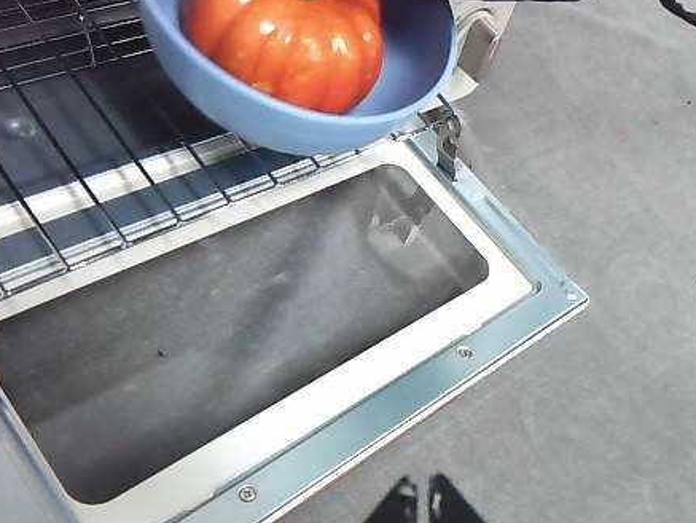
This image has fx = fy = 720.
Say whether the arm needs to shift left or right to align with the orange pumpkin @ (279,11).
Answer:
left
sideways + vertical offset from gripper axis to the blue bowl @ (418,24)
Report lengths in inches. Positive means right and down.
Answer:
(-0.1, -3.3)
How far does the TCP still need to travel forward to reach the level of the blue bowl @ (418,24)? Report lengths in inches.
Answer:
10.0
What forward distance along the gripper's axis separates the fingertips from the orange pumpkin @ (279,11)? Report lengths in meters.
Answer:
0.195
